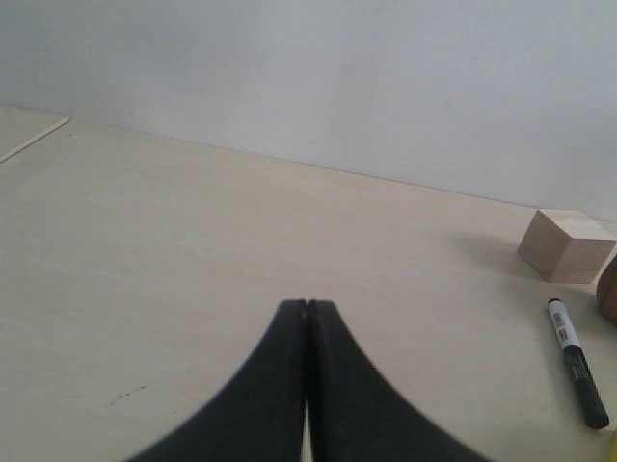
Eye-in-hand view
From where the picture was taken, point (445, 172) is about 68.0 centimeters away.
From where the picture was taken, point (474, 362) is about 39.4 centimeters away.
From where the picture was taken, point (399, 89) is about 62.4 centimeters away.
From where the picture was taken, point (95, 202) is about 50.4 centimeters away.
